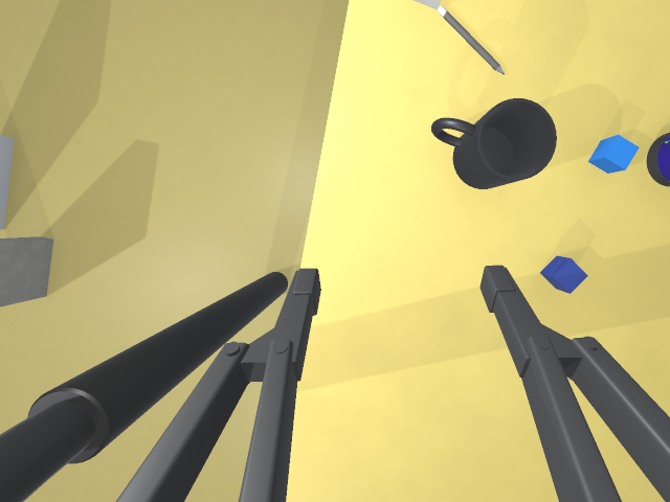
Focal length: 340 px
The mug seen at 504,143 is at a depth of 360 mm.
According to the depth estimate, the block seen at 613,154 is 327 mm from the camera.
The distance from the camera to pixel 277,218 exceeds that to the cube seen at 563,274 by 933 mm.
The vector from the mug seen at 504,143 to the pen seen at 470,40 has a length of 116 mm.
